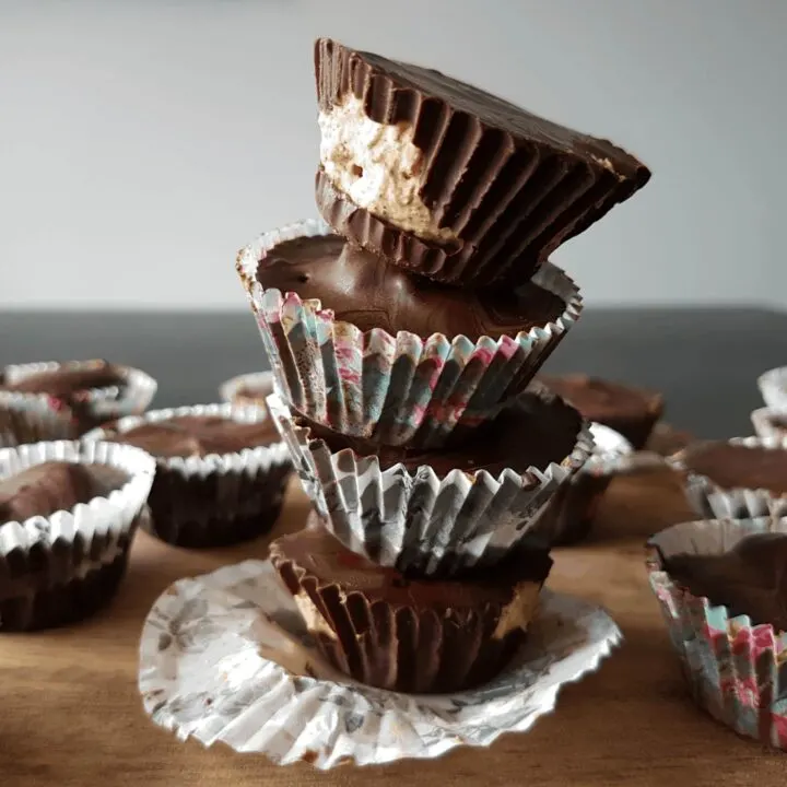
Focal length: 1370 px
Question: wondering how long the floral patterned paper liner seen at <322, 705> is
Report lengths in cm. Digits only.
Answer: 9.2

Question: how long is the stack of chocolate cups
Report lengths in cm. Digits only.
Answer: 11.8

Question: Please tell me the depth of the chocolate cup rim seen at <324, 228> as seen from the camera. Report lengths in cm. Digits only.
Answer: 29.8

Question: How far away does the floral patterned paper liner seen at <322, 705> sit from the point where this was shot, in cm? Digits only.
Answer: 27.1

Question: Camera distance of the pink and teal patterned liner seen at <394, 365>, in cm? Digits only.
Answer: 25.5

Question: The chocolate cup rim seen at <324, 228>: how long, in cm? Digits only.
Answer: 7.1

